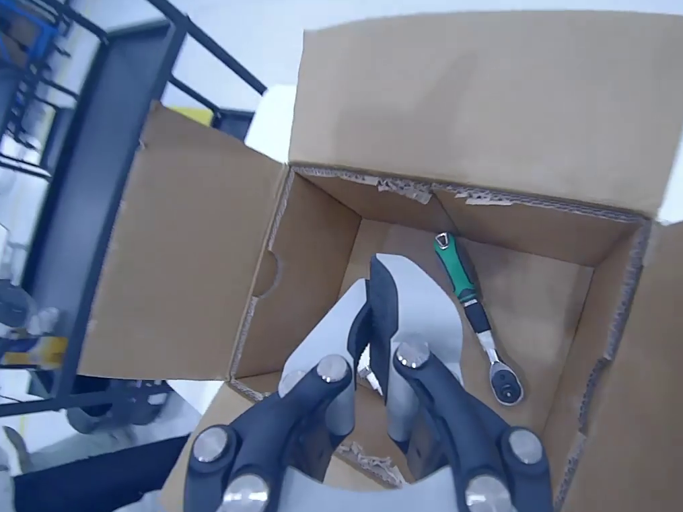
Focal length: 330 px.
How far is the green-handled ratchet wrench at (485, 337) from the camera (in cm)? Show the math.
Physical size ≈ 19.5 cm
Opposite edges: (442, 233), (513, 404)
Size in the image = √((513 − 442)² + (404 − 233)²) = 185 px
Distance from the camera = focal length × physical size / size in the image = 330 × 19.5 / 185 = 34.8 cm
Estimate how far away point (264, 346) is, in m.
0.351
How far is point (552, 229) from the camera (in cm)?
25.7
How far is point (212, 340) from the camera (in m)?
0.310
